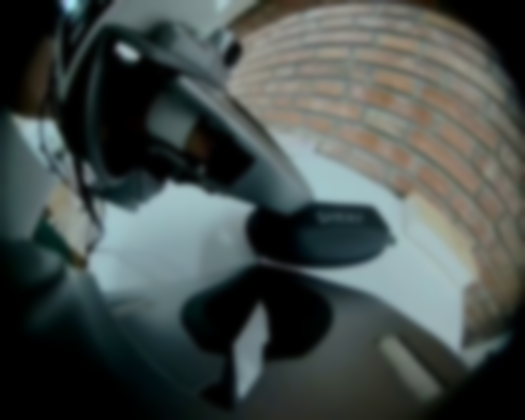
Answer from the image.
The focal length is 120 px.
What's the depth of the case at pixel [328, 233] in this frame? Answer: I'd say 10.4 cm.
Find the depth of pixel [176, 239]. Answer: I'd estimate 13.8 cm.
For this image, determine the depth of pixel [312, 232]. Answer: About 10.5 cm.
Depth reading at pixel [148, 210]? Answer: Close to 17.1 cm.
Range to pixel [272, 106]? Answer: Looks like 44.2 cm.
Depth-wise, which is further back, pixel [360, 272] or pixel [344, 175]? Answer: Farther: pixel [344, 175]
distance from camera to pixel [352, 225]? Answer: It's 10.7 cm away.
